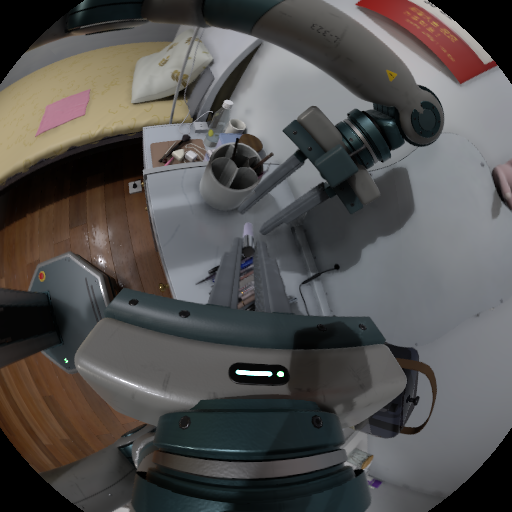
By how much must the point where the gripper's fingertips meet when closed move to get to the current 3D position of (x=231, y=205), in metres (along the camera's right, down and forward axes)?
(-0.042, -0.097, 0.164)

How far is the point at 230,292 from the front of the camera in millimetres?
106

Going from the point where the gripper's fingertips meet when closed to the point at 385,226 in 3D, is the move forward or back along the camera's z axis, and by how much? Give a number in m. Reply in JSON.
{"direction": "forward", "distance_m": 0.079}

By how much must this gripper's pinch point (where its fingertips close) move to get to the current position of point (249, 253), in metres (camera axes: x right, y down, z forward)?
(0.002, 0.005, -0.006)

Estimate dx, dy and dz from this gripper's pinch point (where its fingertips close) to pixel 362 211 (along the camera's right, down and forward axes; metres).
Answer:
(0.220, -0.081, 0.112)

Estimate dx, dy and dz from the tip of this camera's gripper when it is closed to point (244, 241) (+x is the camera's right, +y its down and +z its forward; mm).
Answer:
(-5, -9, 8)

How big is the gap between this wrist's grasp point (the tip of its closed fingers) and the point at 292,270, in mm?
269

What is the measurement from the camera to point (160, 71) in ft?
1.670

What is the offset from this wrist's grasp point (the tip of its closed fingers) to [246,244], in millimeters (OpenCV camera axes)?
(-2, -5, -5)

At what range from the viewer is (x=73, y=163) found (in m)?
0.753

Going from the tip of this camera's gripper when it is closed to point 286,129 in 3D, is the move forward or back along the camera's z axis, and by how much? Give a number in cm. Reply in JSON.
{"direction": "back", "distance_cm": 4.4}

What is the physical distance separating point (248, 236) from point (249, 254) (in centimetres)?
3.5

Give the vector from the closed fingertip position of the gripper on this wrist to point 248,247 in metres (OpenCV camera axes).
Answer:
(0.001, -0.002, -0.008)

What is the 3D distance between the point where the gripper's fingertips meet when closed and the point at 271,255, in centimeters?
23.1

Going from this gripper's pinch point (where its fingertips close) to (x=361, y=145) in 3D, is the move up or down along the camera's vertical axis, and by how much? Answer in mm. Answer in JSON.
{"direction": "up", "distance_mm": 103}

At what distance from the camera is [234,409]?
1.33 inches

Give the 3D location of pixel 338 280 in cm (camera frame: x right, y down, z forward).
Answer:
(20.1, 6.0, 41.9)

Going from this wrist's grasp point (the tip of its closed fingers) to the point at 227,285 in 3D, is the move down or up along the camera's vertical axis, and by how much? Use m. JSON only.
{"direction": "down", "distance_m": 0.026}
